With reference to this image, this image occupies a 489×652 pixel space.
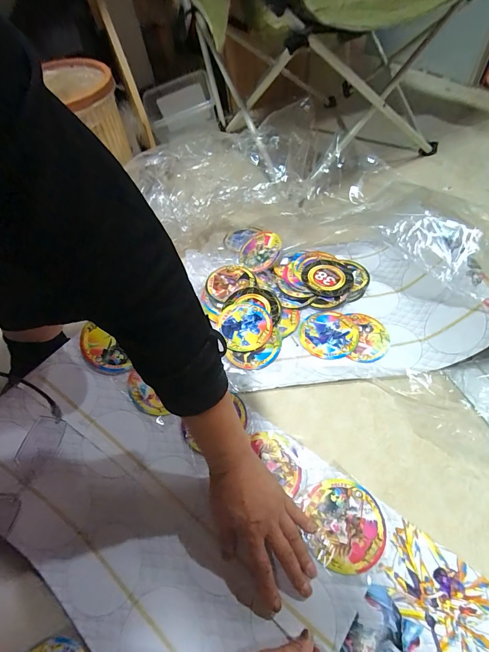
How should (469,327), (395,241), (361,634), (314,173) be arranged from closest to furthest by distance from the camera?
(361,634) → (469,327) → (395,241) → (314,173)

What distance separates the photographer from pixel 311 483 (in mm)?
418

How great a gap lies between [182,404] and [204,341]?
0.237 feet

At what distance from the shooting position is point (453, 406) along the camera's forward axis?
1.507 ft

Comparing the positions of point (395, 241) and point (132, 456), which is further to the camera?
point (395, 241)

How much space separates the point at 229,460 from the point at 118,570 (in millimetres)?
199

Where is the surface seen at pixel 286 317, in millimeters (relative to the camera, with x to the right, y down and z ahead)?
(76, -16, 580)

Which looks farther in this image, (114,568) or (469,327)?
(469,327)

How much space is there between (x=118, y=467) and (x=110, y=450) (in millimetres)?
26

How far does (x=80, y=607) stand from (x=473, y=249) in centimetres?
73.4

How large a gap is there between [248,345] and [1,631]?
45.6 centimetres

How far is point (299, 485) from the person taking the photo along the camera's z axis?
1.369 feet

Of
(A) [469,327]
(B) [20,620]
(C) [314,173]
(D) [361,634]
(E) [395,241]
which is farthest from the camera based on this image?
(C) [314,173]

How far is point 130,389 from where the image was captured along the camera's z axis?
482 millimetres

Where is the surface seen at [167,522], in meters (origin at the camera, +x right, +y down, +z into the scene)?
(-0.099, 0.254, 0.413)

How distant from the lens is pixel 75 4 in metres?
0.76

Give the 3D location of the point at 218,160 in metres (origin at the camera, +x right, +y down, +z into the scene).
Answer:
(-0.052, -0.333, 0.644)

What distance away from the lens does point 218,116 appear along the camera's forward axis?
38.07 inches

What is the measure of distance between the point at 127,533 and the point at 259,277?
0.46m

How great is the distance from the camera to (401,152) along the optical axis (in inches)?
36.88

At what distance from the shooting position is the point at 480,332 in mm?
457

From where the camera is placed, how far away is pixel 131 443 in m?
0.46
